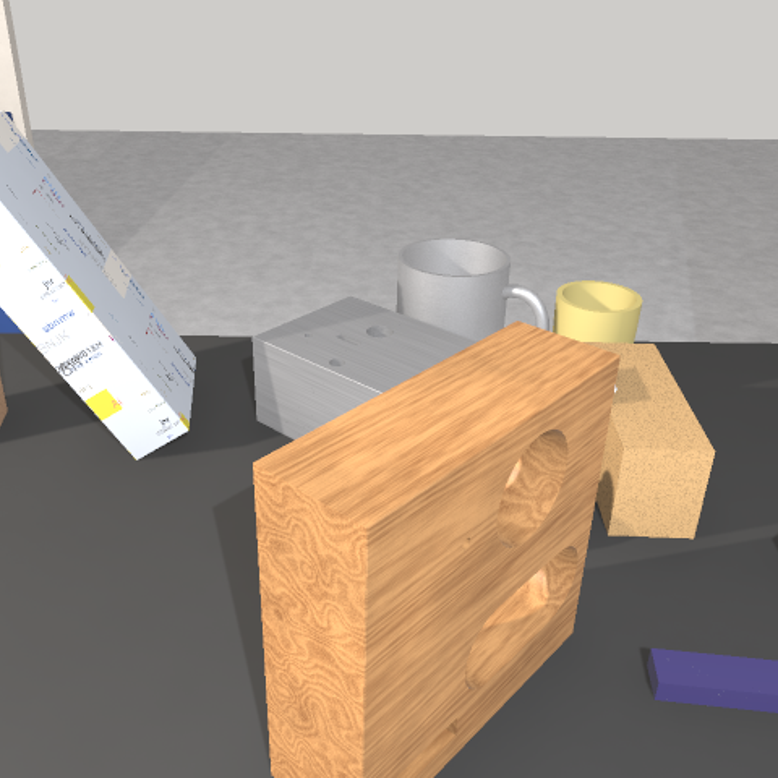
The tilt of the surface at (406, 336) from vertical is 90°.
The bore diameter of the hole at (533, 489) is 51 mm.
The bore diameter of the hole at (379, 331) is 19 mm.
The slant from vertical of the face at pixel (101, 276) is 30°.
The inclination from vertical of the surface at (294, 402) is 0°.
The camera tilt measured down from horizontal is 29°.
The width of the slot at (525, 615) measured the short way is 42 mm.
